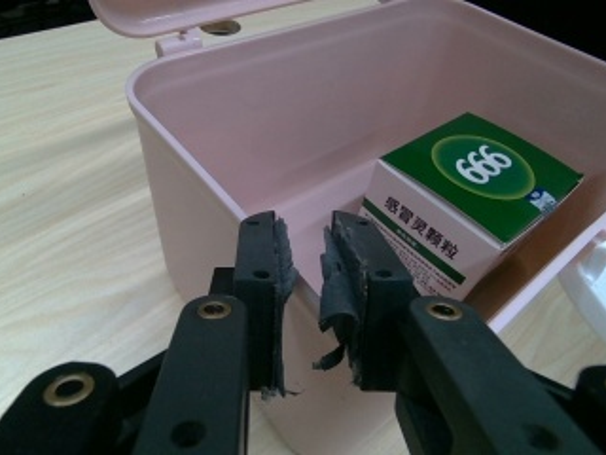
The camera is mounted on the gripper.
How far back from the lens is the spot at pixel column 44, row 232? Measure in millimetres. ~253 millimetres
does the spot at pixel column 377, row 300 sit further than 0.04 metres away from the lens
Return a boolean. True
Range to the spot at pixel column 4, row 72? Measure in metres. ~0.364 metres
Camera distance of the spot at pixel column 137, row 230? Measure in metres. ~0.266 metres
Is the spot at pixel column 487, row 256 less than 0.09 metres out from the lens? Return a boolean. False
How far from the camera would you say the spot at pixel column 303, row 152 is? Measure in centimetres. ~27.5 centimetres
